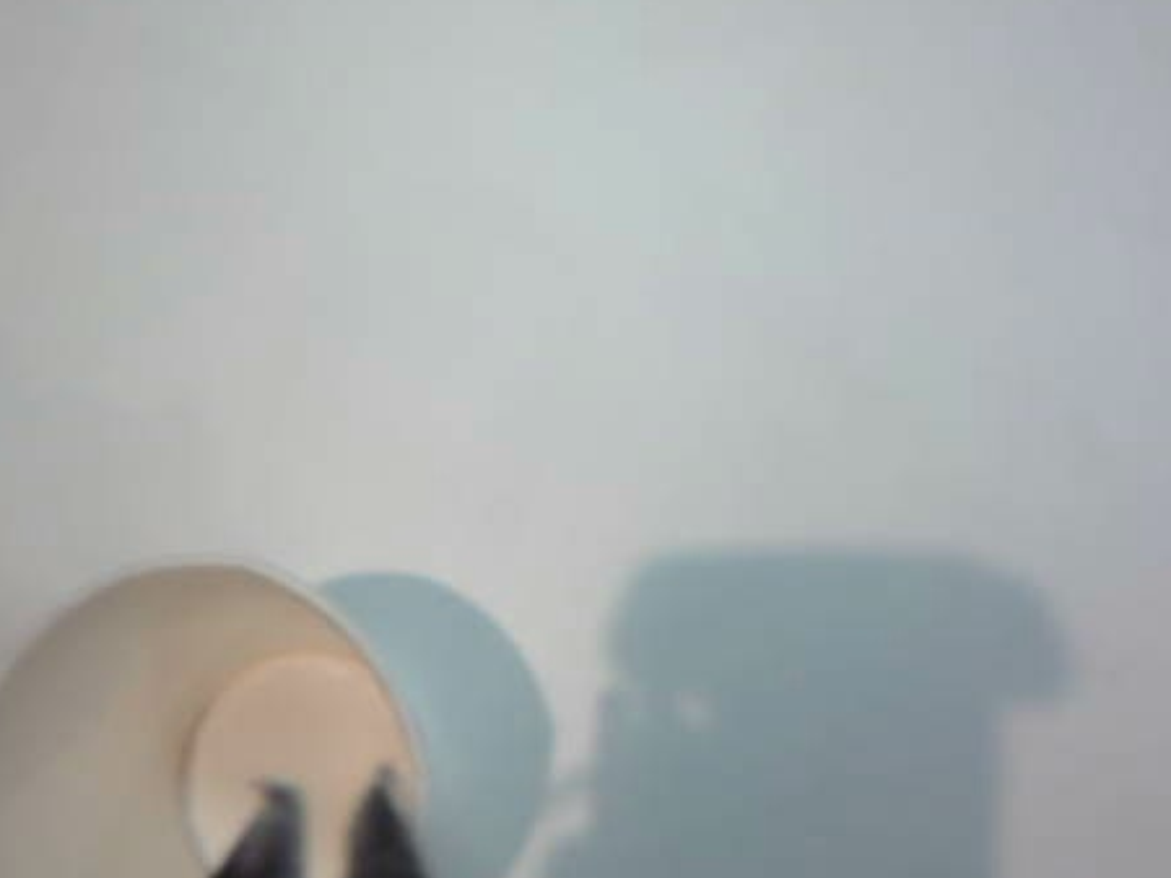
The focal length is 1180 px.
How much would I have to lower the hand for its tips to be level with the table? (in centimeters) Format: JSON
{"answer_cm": 16.4}
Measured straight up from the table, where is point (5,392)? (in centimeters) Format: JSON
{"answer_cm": 0.0}
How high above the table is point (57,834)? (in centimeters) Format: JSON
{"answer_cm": 5.8}
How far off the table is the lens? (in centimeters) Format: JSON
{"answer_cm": 26.4}
